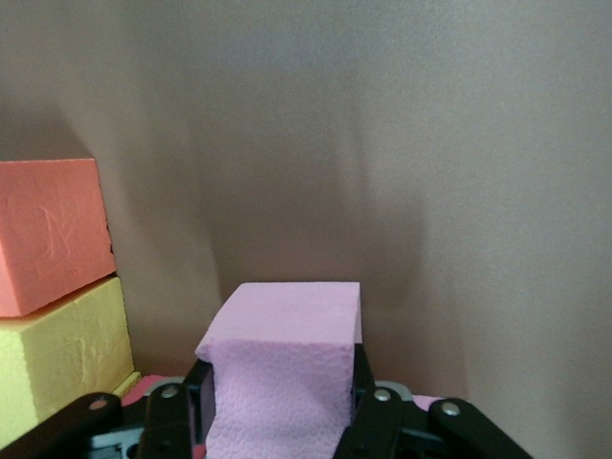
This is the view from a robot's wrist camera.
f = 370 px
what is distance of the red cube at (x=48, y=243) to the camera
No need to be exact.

Around 16 cm.

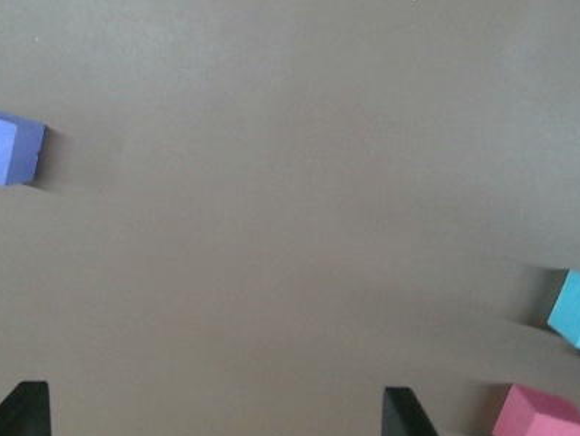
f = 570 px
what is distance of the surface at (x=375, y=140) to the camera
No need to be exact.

Around 55 cm.

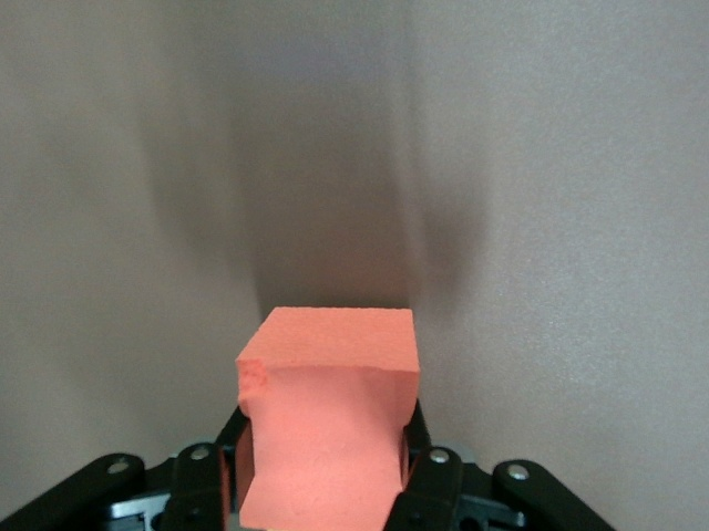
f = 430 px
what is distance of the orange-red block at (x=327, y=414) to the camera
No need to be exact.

Around 14 cm.

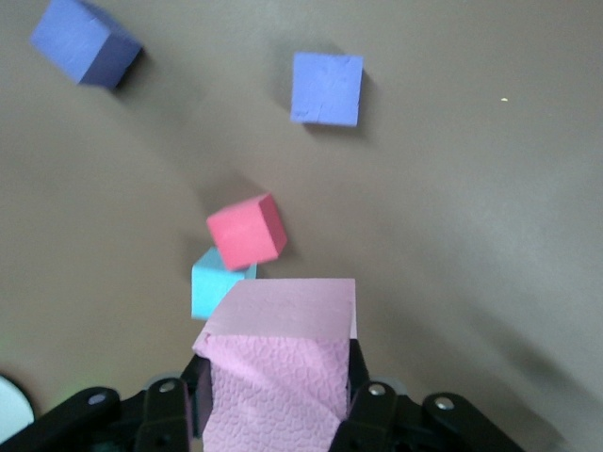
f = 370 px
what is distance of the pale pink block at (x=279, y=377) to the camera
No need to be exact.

Around 13 cm.

